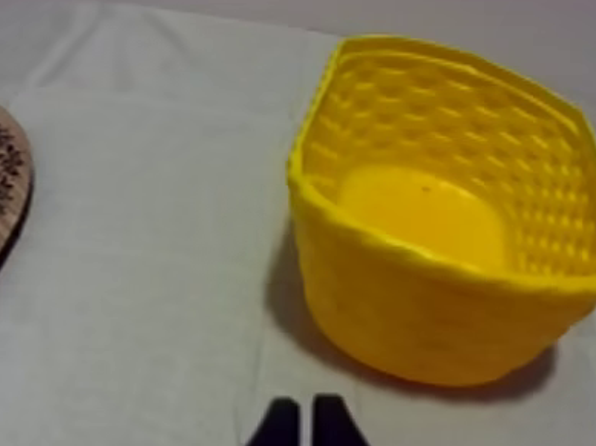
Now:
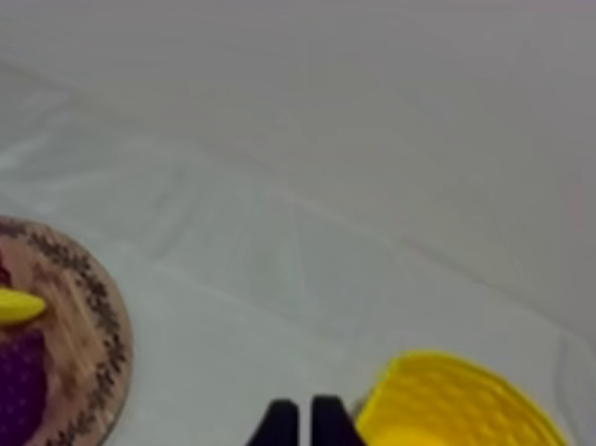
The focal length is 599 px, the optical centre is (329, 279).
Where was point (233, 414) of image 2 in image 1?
[166, 190]
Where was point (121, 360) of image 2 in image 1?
[19, 165]
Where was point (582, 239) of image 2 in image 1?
out of view
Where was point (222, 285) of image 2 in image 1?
[125, 89]
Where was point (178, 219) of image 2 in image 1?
[64, 53]
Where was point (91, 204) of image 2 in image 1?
out of view
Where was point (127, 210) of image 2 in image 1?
[8, 59]
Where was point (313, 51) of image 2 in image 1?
out of view
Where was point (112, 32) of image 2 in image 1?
out of view
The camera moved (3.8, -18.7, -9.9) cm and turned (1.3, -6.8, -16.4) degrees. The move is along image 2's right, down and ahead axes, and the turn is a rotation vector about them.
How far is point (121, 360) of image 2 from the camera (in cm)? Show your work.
Match in image 1: (19, 165)
Lens distortion: too large to triangulate
Estimated depth ~ 48.1 cm
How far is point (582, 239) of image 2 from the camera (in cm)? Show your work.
Match in image 1: out of view, so can't triangulate
Estimated depth ~ 60.9 cm
